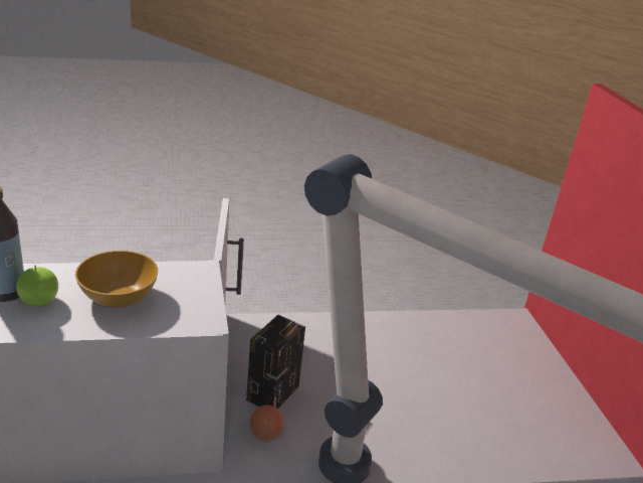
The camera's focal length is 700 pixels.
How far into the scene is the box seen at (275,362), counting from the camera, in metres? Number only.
1.31
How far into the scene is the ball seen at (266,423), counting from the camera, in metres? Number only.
1.27
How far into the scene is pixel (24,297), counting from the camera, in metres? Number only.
1.06
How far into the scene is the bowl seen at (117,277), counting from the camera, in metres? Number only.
1.17
